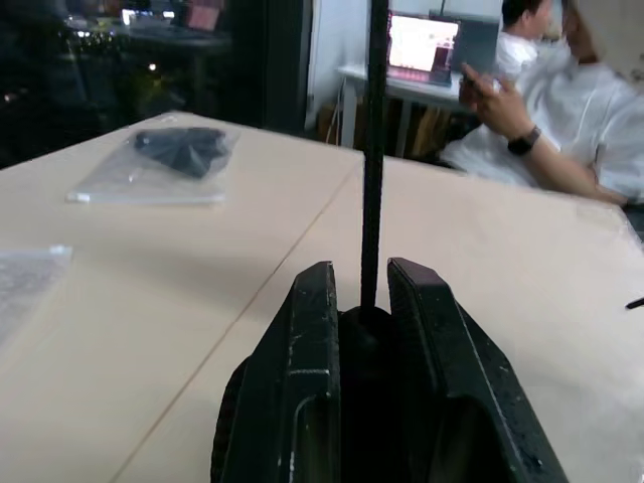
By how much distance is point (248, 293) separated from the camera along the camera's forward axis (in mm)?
350

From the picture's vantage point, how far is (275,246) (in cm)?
41.9

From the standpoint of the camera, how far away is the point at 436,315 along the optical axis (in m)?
0.069

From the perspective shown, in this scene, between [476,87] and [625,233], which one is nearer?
[625,233]

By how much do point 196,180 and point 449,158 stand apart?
689mm

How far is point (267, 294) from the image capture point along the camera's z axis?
13.85 inches

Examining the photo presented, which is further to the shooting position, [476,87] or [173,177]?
[476,87]

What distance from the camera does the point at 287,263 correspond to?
0.396 meters

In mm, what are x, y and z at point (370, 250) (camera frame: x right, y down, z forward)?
(10, 2, 89)

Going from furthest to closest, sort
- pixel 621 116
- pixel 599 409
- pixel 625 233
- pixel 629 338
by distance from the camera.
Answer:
1. pixel 621 116
2. pixel 625 233
3. pixel 629 338
4. pixel 599 409

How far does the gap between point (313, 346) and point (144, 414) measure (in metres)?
0.232

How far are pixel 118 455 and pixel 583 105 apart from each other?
102.0 centimetres

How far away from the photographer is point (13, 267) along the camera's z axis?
0.343m

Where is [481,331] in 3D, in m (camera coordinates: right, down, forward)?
(0.027, 0.016, 0.069)

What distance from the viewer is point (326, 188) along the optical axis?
1.781 feet

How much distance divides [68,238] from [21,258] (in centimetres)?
4.4

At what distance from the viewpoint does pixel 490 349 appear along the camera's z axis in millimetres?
66
